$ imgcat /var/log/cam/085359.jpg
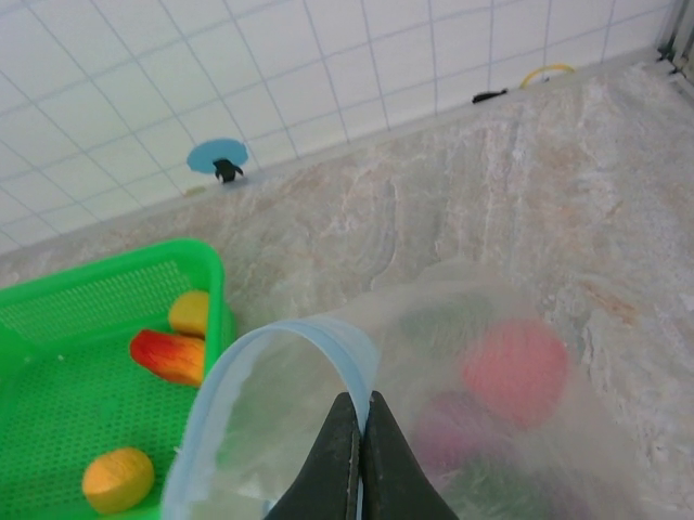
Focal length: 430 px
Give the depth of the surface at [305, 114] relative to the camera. 0.576 m
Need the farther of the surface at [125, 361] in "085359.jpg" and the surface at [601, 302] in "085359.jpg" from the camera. the surface at [125, 361] in "085359.jpg"
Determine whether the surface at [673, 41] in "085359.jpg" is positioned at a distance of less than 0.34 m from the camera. no
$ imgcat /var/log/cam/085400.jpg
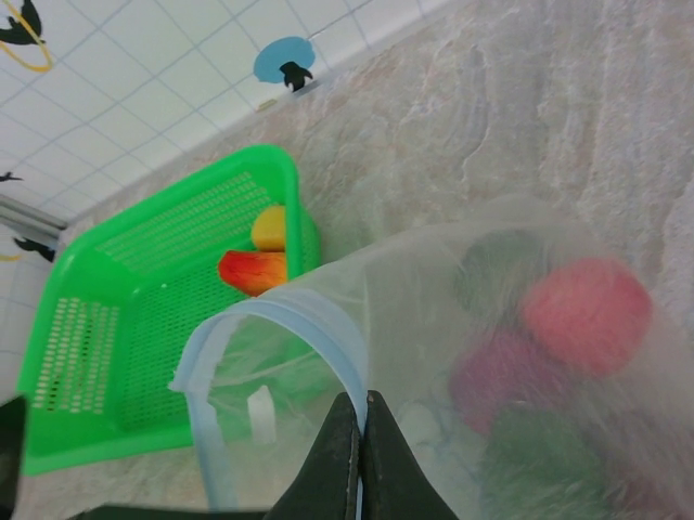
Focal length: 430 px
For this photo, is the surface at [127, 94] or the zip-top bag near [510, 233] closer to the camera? the zip-top bag near [510, 233]
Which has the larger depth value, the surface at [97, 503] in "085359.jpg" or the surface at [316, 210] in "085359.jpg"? the surface at [316, 210] in "085359.jpg"
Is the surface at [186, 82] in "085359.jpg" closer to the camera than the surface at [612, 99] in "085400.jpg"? no
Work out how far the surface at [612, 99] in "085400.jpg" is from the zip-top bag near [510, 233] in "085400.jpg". 0.143 m
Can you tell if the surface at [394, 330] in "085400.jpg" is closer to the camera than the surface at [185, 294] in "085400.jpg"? yes
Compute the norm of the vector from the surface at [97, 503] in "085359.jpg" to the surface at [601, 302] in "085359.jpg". 0.482 m
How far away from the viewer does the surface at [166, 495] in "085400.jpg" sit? 0.429 m
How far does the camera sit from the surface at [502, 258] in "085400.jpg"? 0.355 m
